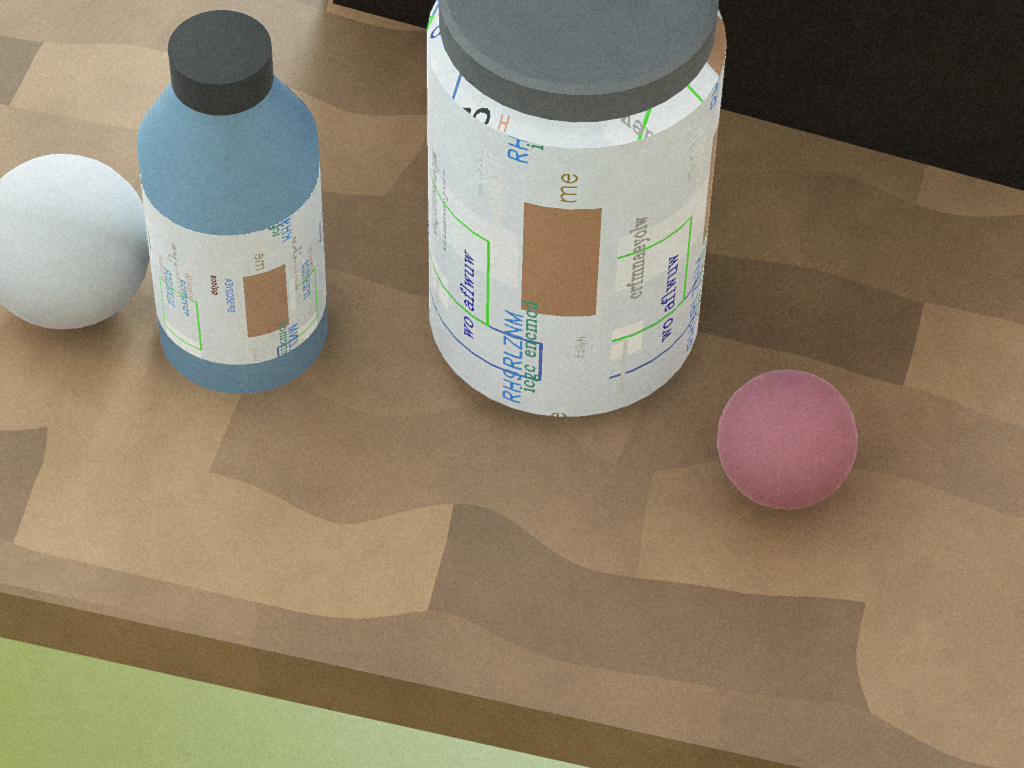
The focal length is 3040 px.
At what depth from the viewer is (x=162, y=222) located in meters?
0.910

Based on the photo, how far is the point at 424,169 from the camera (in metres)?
1.023

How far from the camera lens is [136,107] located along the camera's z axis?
3.406 feet

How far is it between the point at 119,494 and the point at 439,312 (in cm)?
11.4

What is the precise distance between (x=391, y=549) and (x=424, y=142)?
0.168 metres

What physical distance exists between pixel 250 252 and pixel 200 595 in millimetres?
104

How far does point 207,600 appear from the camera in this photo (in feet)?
2.998

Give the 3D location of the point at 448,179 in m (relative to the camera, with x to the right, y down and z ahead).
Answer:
(-0.019, -0.060, 0.895)

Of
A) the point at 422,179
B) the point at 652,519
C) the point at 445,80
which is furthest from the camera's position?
the point at 422,179

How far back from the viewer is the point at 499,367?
941mm

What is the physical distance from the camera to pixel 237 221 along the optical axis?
898 mm

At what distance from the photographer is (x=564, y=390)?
94.1 cm

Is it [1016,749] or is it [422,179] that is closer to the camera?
[1016,749]

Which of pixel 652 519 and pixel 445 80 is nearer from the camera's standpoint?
pixel 445 80

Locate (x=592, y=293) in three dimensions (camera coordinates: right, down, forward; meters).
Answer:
(0.024, -0.027, 0.905)

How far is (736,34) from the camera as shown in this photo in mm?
1013

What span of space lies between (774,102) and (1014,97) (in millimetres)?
85

